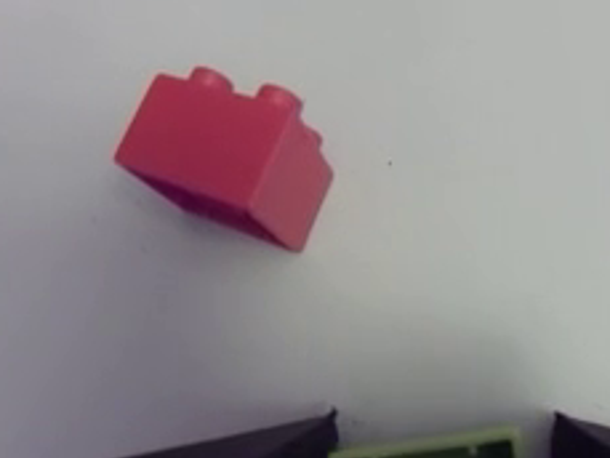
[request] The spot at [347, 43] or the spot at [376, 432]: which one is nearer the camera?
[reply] the spot at [376, 432]
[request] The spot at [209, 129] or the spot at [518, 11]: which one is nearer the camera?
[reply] the spot at [209, 129]
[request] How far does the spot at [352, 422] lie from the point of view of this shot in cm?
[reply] 12cm
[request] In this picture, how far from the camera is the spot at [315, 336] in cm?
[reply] 12cm
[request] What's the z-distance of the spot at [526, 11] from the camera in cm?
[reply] 13cm
